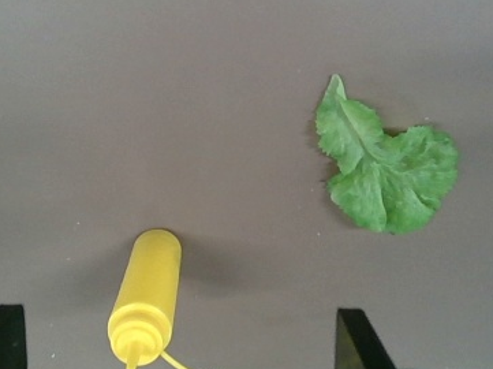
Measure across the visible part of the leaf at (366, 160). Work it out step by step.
Real size: about 13.7 cm
Edge pixels: (318, 134), (441, 200)
Size in pixels = sqrt((441 - 318)^2 + (200 - 134)^2) = 140 px
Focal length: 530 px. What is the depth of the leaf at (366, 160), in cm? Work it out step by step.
Distance from the camera = focal length * real size / size in pixels = 530 * 13.7 / 140 = 51.9 cm
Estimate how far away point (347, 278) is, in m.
0.534
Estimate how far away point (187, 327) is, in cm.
54.6
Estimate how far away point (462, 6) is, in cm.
46.5
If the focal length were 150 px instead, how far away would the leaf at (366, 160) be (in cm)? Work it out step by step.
Distance from the camera = focal length * real size / size in pixels = 150 * 13.7 / 140 = 14.7 cm
